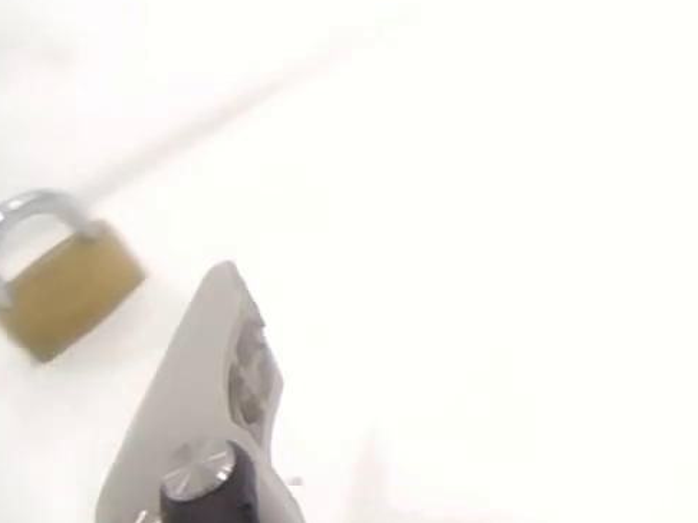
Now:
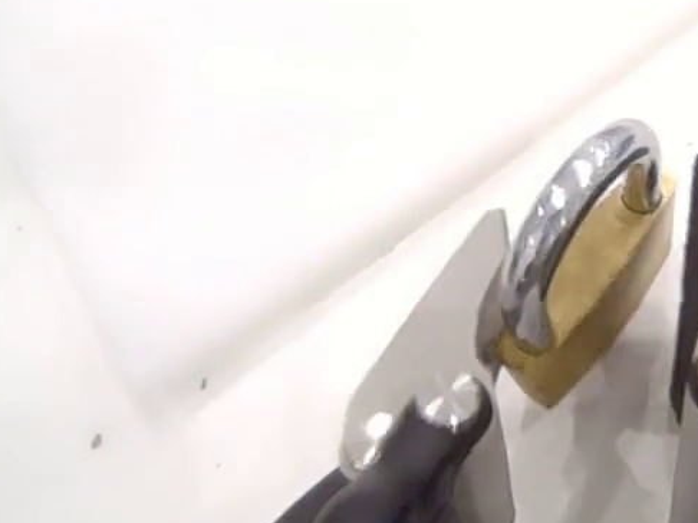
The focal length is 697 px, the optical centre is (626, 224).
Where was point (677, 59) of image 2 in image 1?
[163, 169]
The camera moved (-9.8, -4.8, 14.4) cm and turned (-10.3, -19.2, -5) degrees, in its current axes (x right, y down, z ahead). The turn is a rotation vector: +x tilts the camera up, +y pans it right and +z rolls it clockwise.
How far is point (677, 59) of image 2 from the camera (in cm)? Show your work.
Same point in image 1: (163, 169)
Lens distortion: too large to triangulate
Estimated depth ≈ 17.4 cm
